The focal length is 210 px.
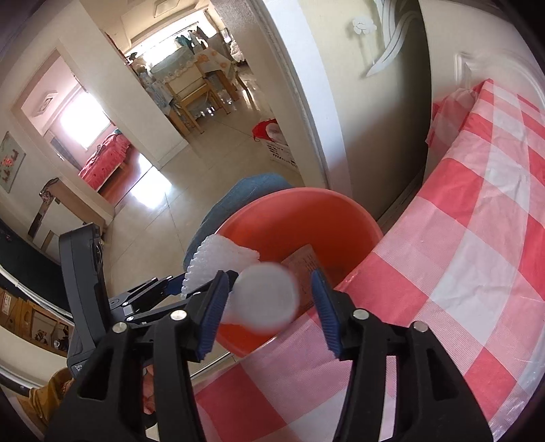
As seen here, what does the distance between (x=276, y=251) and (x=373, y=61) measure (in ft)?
1.40

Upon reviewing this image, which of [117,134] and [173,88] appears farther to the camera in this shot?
[117,134]

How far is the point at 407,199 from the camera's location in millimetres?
660

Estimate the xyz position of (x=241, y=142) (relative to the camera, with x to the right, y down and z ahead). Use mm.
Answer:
(-214, -598, 1485)

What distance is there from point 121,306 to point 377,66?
0.55 m

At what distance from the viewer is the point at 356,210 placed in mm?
215

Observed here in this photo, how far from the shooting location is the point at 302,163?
0.53 metres

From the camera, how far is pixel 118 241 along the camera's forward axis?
1552mm

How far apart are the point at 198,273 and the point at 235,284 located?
3.3 centimetres

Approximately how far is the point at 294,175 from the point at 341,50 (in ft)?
2.65

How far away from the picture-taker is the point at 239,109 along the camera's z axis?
1914mm

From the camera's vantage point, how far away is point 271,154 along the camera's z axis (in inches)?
44.88

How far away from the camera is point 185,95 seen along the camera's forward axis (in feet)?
5.42

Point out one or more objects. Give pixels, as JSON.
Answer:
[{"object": "bottle", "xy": [262, 299]}, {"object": "red-and-white checked plastic cloth", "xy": [477, 255]}]

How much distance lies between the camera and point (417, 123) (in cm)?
48.5

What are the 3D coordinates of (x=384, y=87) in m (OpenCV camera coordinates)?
(0.254, -0.299, 0.339)

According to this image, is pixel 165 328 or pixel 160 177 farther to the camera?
pixel 160 177

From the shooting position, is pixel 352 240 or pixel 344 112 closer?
pixel 352 240
